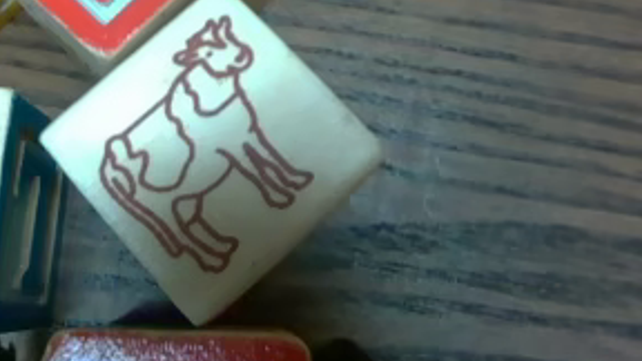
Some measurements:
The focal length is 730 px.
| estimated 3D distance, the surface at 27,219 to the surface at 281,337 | 3.7 centimeters |
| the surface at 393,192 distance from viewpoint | 11.5 centimeters |
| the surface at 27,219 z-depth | 9.1 centimeters |
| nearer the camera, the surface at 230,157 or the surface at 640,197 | the surface at 230,157 |
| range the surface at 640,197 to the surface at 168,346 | 7.5 centimeters |
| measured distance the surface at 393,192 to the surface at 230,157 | 3.8 centimeters |
